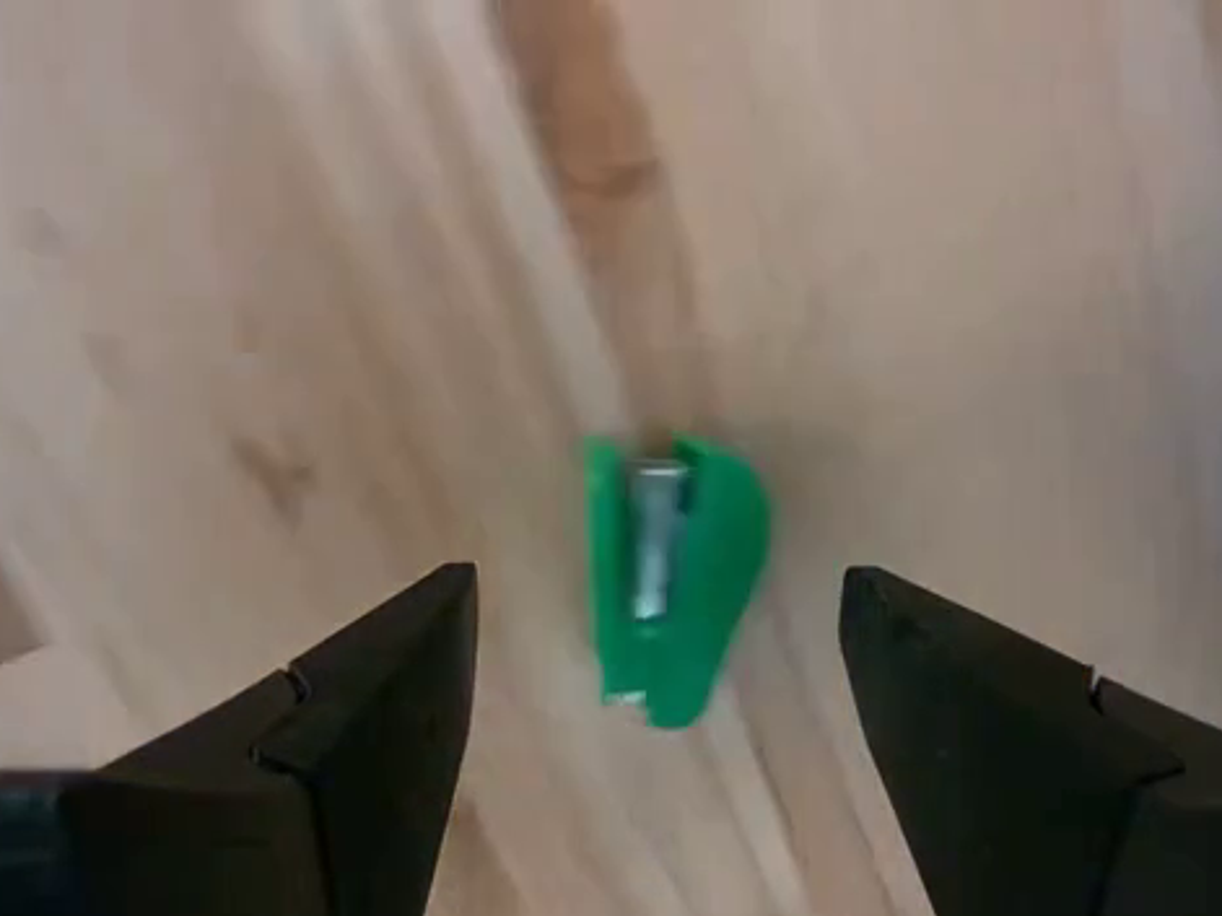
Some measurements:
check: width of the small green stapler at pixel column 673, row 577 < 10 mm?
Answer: no
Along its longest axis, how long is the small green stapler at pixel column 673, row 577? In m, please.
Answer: about 0.041 m
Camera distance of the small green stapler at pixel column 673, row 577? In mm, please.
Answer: about 112 mm
